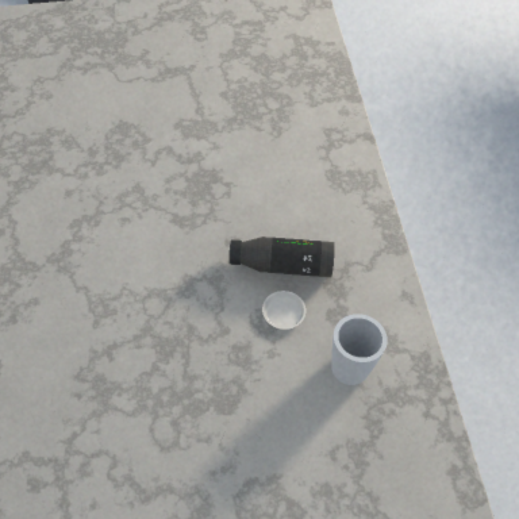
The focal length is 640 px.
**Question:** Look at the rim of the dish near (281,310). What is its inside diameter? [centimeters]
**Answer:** about 4.6cm

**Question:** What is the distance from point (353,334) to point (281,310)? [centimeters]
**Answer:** about 9.7cm

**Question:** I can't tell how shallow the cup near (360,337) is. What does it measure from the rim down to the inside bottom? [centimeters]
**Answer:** about 7.2cm

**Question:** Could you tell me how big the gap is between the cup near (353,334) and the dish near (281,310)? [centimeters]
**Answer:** about 5.2cm

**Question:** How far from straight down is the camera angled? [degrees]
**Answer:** about 33°

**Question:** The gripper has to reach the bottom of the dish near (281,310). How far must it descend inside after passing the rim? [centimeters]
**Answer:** about 0.6cm

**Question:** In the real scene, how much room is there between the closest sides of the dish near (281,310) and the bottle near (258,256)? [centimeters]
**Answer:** about 2.1cm

